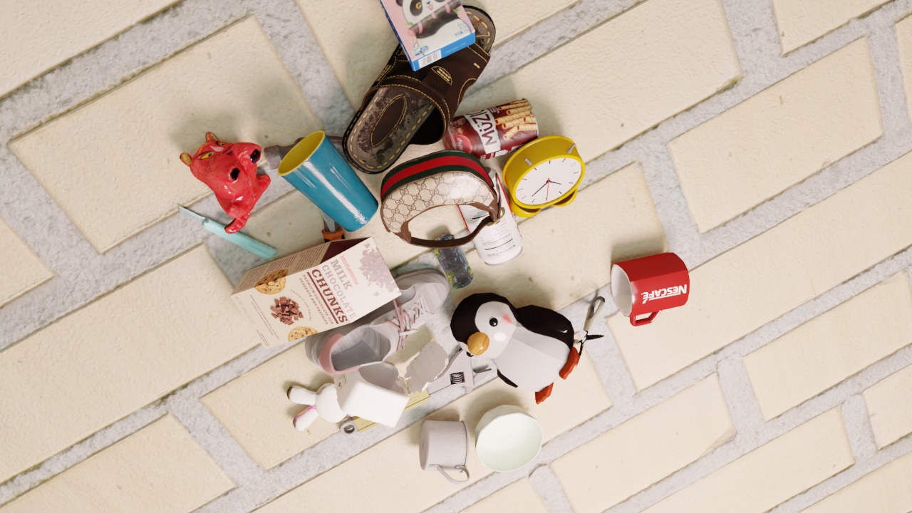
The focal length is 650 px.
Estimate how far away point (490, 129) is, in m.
0.865
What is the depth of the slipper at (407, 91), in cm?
84.6
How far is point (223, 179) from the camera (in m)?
0.822
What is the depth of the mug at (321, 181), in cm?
84.7
